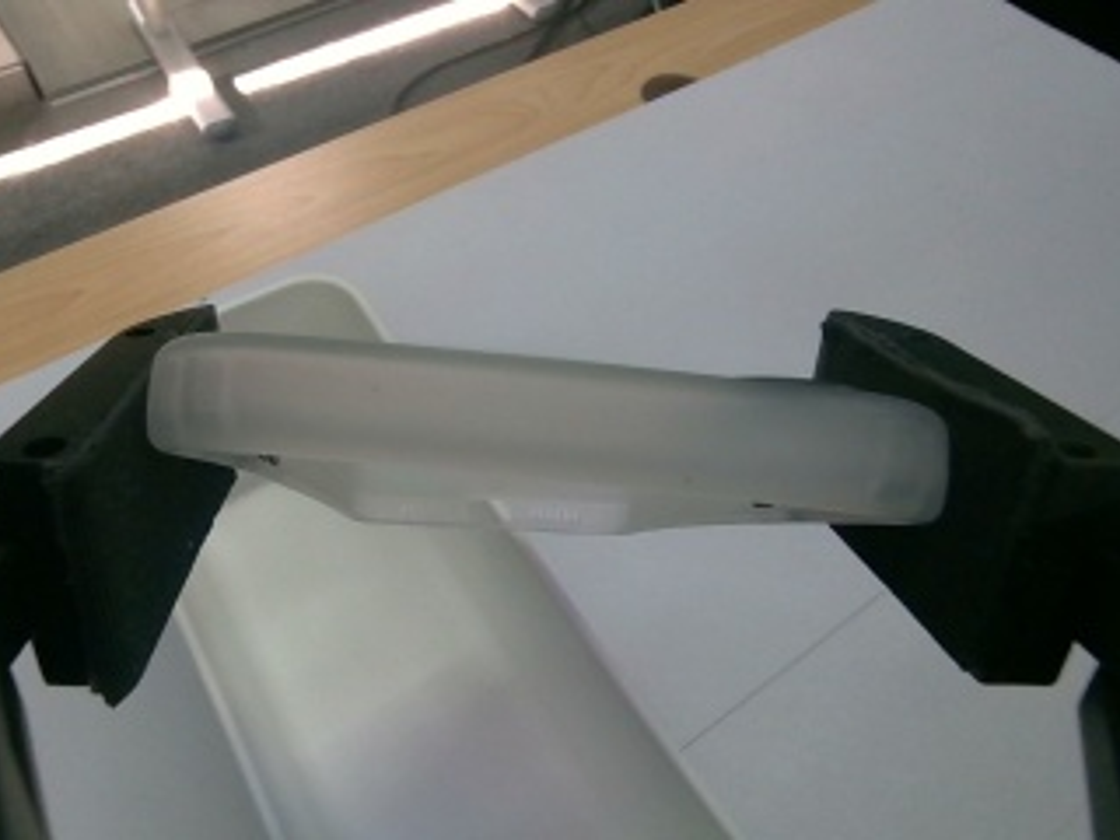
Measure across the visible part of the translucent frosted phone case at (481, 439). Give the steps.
Actual size ≈ 8.8 cm
Edge pixels: (153, 414), (945, 475)
Size in pixels = √((945 − 153)² + (475 − 414)²) = 794 px
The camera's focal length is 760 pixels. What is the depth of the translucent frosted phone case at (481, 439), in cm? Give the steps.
Distance = focal length × actual size / size in pixels = 760 × 8.8 / 794 = 8.4 cm
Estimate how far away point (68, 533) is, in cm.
7.3
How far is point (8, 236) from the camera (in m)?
1.331
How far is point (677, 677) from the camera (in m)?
0.291
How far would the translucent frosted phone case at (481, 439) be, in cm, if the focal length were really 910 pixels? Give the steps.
Distance = focal length × actual size / size in pixels = 910 × 8.8 / 794 = 10.1 cm
